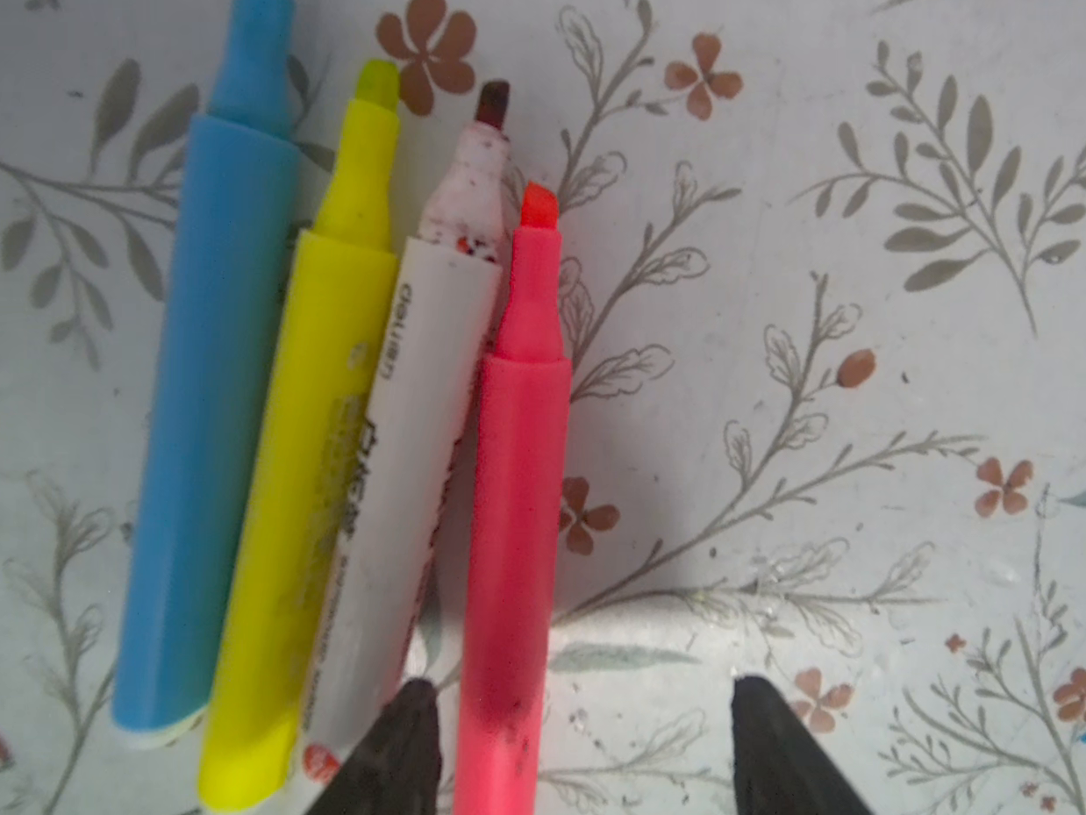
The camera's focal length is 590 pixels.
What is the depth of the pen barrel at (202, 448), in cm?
9.1
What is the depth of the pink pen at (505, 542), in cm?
9.8
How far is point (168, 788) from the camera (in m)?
0.12
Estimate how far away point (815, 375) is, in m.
0.11
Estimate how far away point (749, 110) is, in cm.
10.1
